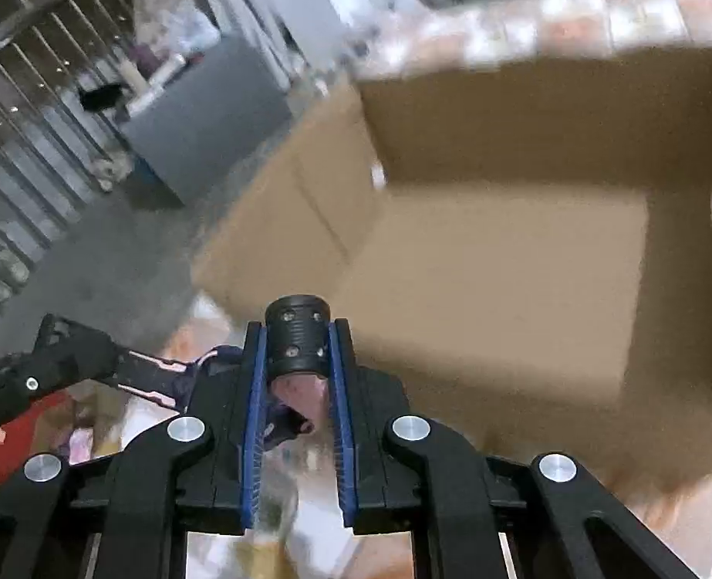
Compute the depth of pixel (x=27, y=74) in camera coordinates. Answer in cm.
I'd estimate 192.5 cm.
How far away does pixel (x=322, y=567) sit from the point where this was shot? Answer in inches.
The depth is 9.4 in.
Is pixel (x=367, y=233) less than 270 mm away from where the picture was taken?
No
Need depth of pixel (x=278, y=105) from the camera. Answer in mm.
Depth: 1707 mm.
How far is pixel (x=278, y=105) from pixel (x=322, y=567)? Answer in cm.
They're about 172.4 cm apart.
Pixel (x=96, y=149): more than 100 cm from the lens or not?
Yes
